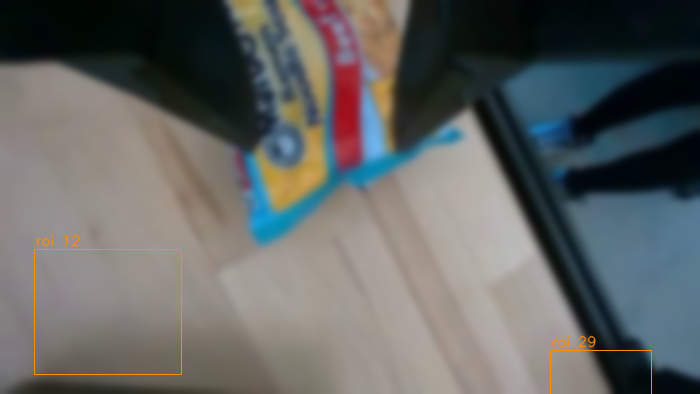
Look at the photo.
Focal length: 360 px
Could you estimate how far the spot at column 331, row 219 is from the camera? about 8.3in
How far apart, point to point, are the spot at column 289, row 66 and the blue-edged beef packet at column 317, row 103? about 0.9in
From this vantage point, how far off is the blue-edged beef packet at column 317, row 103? about 6.7in
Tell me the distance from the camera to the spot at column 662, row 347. about 45.9in
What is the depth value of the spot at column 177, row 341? about 7.4in
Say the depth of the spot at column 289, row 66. about 6.6in
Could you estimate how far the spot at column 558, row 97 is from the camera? about 46.0in
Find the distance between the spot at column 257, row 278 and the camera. about 7.8in
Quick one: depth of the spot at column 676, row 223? about 49.1in
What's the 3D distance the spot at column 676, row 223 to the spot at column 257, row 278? about 63.0in
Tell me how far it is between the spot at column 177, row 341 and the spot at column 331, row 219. about 4.2in
